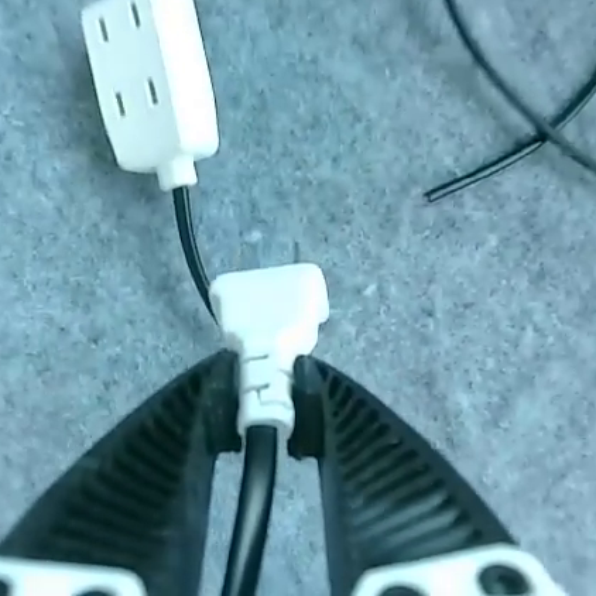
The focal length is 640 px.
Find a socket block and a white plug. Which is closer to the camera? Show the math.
Socket block: pixel (147, 75), depth ≈ 18.4 cm
White plug: pixel (269, 315), depth ≈ 13.1 cm
Depths: 13.1 < 18.4
Closer to the camera: white plug
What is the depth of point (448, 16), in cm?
21.0
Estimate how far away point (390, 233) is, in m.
0.210
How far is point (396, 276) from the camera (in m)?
0.210
